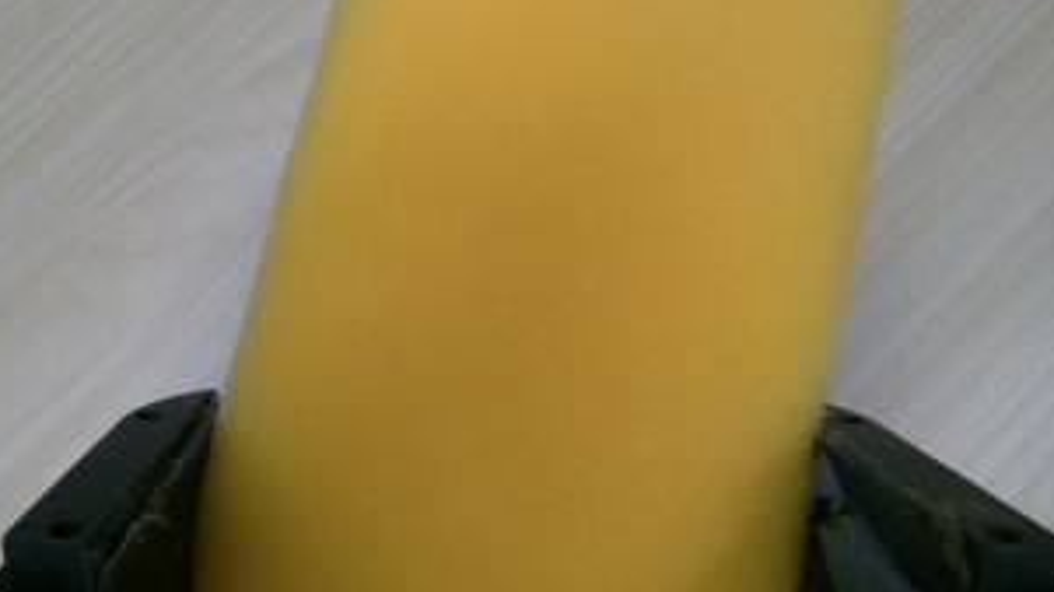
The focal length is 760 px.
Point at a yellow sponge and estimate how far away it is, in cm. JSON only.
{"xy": [498, 541], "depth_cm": 8.1}
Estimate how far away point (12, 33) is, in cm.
20.1
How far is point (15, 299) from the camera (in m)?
0.18
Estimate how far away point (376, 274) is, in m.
0.09
